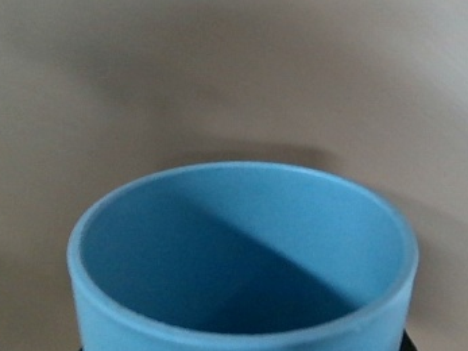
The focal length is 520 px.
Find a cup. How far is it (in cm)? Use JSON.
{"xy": [242, 288], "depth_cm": 15.3}
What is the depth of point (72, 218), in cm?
17.7
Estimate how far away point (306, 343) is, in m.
0.091
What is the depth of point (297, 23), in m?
0.154
